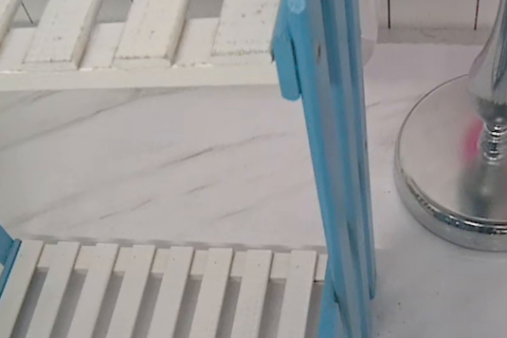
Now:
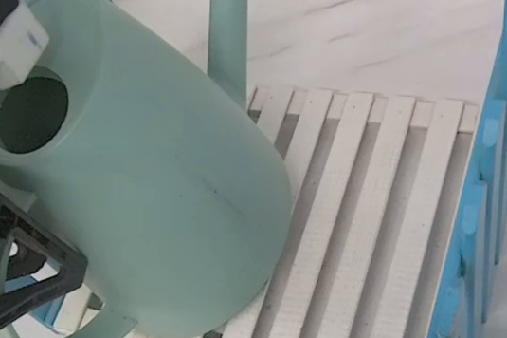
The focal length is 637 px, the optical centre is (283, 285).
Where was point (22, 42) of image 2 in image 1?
moved
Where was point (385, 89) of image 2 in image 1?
[244, 240]
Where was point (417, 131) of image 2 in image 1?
[277, 282]
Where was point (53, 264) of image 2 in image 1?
moved
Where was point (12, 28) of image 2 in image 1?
moved
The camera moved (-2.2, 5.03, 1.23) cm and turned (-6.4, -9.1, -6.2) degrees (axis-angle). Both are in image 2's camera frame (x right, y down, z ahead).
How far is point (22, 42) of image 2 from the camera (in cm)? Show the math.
In image 1: it moved, so can't triangulate
Depth ≈ 25.5 cm
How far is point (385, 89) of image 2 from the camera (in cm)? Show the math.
In image 1: (244, 240)
Lens distortion: small, but non-square pixels can throw off triangulation
Depth ≈ 48.6 cm
